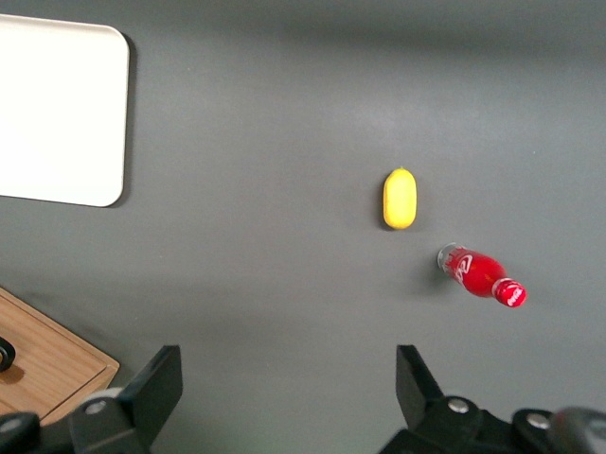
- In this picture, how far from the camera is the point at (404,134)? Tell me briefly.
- Its depth is about 544 millimetres.
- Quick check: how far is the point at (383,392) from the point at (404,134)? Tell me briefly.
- Just about 416 millimetres.
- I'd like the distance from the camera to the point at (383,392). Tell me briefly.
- The depth is 599 millimetres.
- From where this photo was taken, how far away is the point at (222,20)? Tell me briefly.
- Approximately 530 millimetres.
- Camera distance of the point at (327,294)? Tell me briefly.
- About 578 millimetres from the camera.
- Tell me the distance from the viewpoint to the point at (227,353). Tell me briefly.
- About 595 millimetres.
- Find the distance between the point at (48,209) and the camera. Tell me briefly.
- Its depth is about 571 millimetres.
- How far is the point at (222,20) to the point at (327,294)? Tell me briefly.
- Roughly 441 millimetres.
